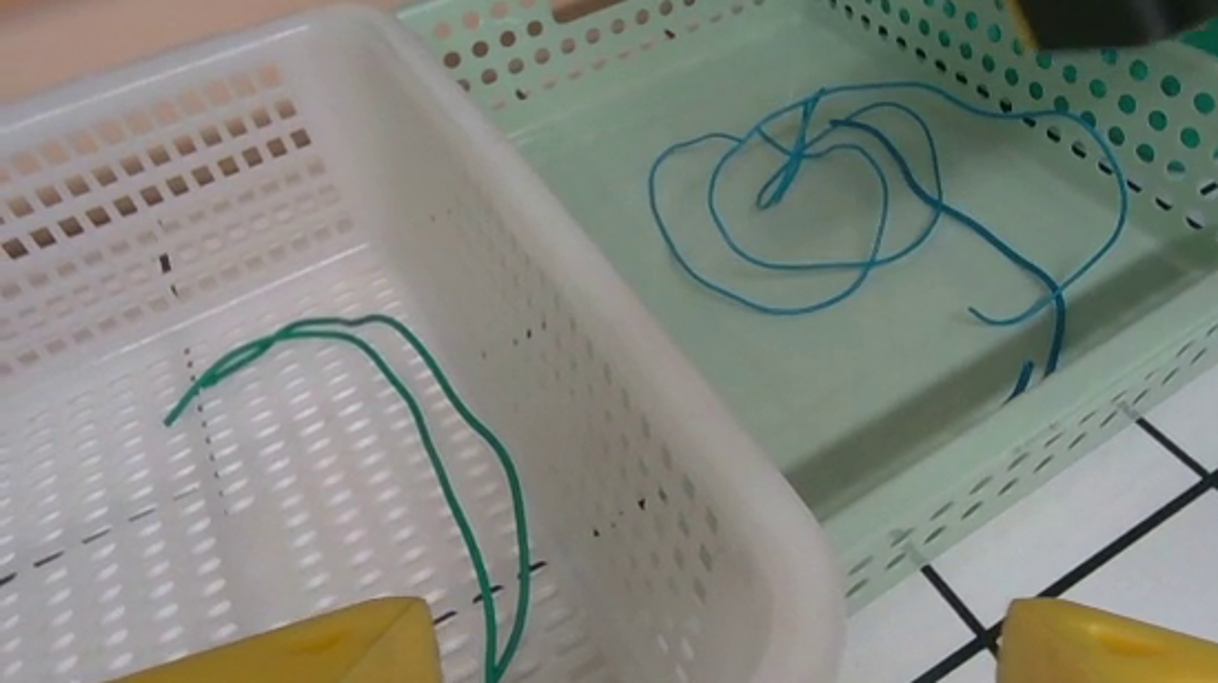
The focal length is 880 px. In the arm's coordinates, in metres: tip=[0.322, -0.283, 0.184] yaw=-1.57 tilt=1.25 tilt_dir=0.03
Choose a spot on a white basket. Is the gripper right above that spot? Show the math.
White basket: at (209, 194)
Where the gripper would land: below the picture
Error right in the picture ~ -0.224 m
Error up in the picture ~ 0.256 m
Picture right, in the arm's axes = (cos(yaw), sin(yaw)) = (cos(-1.57), sin(-1.57)) = (0.001, -1.000)
Picture up, in the arm's axes = (-sin(yaw), cos(yaw)) = (1.000, 0.001)
Move = error right * picture right + error up * picture up = -0.224 * (0.001, -1.000) + 0.256 * (1.000, 0.001) = (0.256, 0.224) m
Target = tip + move = (0.322, -0.283) + (0.256, 0.224) = (0.578, -0.059) m
Distance to move = sqrt(0.256**2 + 0.224**2) = 0.340 m
Lined up (within 0.02 m)? 0.340 >= 0.02, so no
